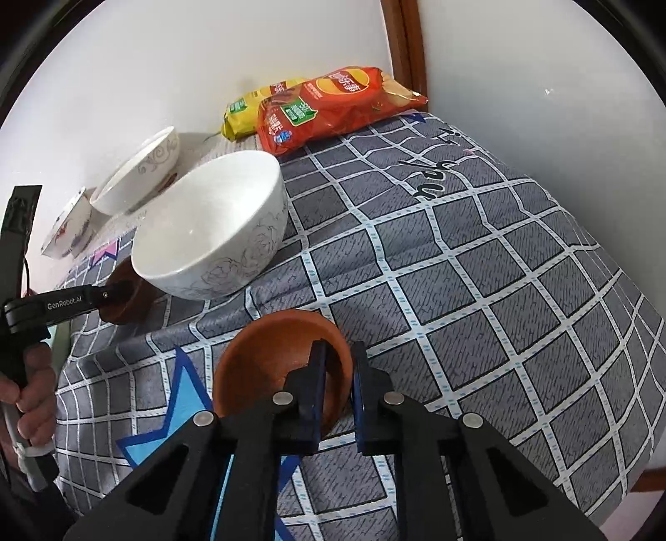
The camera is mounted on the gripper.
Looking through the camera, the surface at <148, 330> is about 6.6in away.
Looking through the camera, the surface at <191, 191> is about 7.2in away.
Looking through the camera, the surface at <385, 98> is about 9.2in away.
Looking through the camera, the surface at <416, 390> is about 4.5in away.
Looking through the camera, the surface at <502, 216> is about 6.4in away.
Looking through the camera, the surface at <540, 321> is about 4.5in away.
